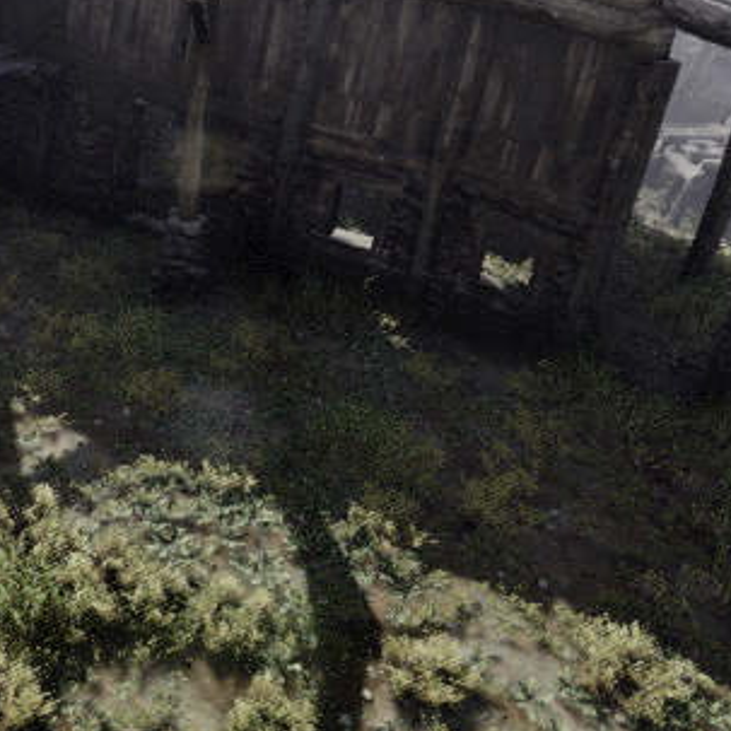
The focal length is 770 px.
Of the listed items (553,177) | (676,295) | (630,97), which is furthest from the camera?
(676,295)

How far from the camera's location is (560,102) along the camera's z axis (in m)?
11.2

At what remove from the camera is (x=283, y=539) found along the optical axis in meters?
7.92

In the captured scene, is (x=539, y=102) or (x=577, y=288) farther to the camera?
(x=577, y=288)

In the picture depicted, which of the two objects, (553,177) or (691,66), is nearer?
(553,177)

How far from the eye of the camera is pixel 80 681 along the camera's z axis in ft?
20.1

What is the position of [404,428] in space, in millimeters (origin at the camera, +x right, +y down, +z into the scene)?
(406, 732, 9932)

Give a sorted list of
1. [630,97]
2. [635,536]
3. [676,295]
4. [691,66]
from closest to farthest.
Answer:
[635,536] < [630,97] < [676,295] < [691,66]

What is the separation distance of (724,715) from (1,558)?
6.29 m

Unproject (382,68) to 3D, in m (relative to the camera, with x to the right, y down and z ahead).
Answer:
(0.24, -4.52, 11.57)

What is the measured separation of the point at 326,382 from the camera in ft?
35.0

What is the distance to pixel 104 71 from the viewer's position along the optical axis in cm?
1259

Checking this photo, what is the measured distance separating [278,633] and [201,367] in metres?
4.41

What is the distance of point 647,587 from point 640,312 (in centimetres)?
740

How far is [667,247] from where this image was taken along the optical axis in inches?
727

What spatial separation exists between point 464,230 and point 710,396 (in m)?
4.04

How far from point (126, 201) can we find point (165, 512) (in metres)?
7.73

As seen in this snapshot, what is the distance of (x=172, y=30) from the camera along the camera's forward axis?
39.6 feet

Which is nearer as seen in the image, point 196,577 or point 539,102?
point 196,577

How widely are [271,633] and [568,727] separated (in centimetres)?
245

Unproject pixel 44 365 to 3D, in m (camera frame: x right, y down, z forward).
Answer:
(-4.13, 0.02, 9.44)

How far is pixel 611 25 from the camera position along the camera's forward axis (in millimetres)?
10581

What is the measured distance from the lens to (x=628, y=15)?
10.5 metres
